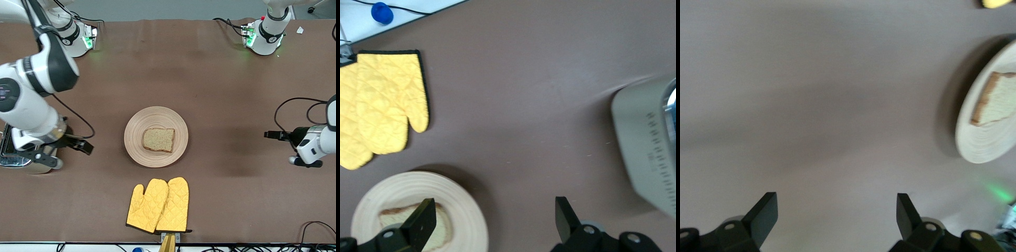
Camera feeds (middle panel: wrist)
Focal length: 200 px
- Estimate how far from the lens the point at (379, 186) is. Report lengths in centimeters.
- The depth is 43.5 cm.
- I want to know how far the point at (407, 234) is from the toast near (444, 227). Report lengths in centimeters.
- Looks like 38.1 cm.
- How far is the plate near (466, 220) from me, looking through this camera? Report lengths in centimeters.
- That's 44.8 cm.
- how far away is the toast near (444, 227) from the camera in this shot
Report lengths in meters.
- The toast near (444, 227) sits about 0.445 m away.
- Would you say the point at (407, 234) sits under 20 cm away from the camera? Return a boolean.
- true
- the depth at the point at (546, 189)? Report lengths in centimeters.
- It's about 46.1 cm away.
